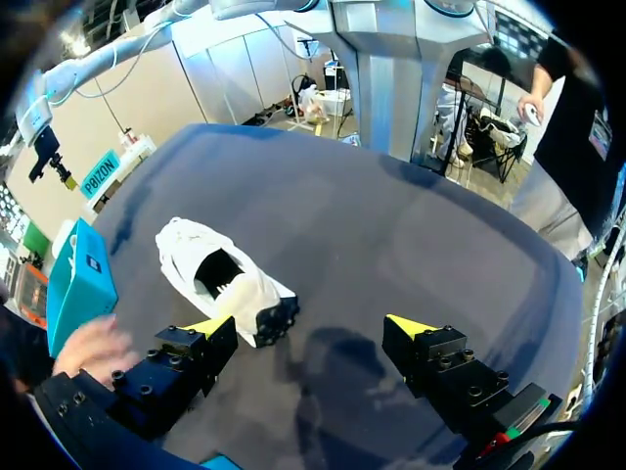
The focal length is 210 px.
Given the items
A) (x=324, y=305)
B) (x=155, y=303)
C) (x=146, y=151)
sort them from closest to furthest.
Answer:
(x=324, y=305) → (x=155, y=303) → (x=146, y=151)

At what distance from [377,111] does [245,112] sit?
6.987 feet

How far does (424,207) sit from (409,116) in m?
0.46

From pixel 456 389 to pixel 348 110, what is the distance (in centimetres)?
259.3

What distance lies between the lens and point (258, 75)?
186.1 centimetres

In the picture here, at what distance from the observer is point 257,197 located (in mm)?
401

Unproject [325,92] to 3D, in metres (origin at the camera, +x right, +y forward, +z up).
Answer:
(0.171, 2.058, 1.796)

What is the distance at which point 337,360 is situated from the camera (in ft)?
0.74

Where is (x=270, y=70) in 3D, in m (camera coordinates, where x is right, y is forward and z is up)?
(-0.513, 1.920, 2.140)

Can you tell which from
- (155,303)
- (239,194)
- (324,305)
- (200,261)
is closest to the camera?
(200,261)

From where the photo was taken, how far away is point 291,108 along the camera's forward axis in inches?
87.82

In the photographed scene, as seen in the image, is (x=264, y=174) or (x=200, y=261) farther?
(x=264, y=174)

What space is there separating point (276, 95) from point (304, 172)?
2.62 m

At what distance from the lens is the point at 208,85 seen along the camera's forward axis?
1507 millimetres

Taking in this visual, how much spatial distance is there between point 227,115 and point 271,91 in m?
0.72

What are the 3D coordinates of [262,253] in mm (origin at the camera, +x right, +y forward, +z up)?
(-78, 328, -21)

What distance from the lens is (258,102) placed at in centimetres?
213.9

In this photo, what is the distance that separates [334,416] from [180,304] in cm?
29.9

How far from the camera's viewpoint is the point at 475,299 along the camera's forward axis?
0.23m

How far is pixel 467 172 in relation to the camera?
1396 mm

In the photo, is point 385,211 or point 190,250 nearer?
point 190,250

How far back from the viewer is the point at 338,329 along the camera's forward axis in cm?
24.8

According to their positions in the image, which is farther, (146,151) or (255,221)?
(146,151)
